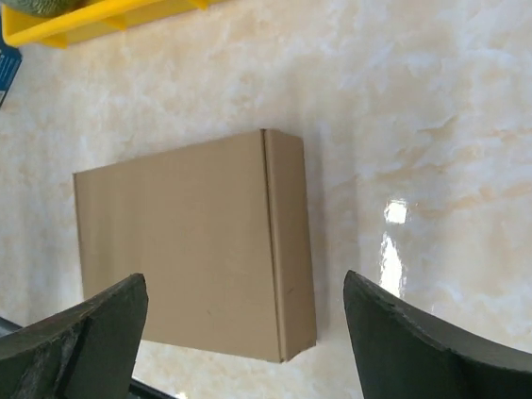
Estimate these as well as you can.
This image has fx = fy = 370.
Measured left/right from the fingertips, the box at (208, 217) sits 4 centimetres left.
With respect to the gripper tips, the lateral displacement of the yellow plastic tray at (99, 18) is 16 centimetres left.
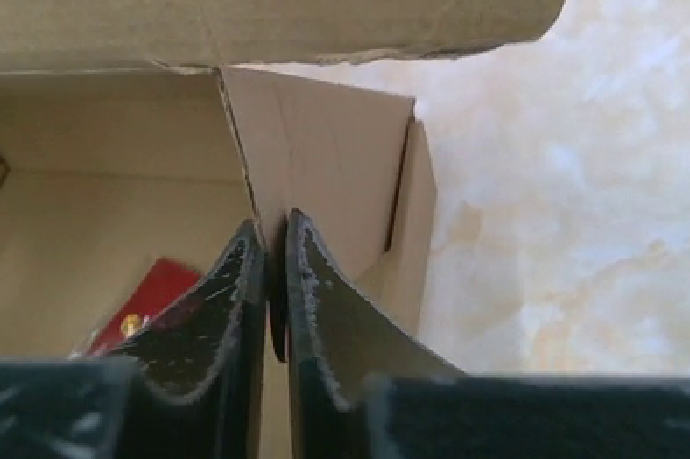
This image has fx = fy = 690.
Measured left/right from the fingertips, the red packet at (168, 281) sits 6 centimetres left.
